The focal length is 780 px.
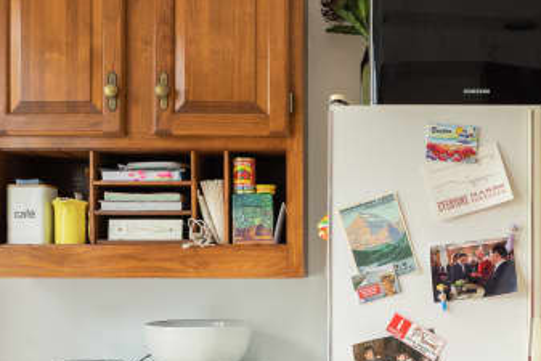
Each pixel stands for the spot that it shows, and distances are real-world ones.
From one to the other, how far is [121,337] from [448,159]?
121 centimetres

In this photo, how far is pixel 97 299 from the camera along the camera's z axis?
2.32m

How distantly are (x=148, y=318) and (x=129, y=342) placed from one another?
0.09 meters

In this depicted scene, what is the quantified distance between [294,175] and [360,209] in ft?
1.54

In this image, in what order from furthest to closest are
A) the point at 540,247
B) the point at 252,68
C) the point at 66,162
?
the point at 66,162 > the point at 252,68 > the point at 540,247

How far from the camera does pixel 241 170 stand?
203 centimetres

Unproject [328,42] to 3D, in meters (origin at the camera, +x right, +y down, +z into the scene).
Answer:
(0.17, -0.40, 2.32)

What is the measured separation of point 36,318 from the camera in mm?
2334

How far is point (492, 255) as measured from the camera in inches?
58.1

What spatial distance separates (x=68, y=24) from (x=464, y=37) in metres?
0.98

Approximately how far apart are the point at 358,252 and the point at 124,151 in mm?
783

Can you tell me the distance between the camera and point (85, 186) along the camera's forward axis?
7.56ft

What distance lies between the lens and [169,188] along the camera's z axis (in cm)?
216

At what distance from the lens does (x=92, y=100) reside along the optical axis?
6.67ft

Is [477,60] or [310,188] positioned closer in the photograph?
[477,60]

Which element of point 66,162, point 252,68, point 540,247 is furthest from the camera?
point 66,162

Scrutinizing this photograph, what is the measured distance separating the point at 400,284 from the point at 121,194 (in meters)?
0.86

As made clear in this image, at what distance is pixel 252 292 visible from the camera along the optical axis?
2.27m

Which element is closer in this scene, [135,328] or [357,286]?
[357,286]

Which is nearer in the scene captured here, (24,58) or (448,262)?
(448,262)

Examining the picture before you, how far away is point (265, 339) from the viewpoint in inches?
88.6

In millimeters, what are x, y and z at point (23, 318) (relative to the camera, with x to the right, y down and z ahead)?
(-709, 405, 2341)

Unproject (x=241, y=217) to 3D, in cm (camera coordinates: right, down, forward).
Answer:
(-7, 10, 201)
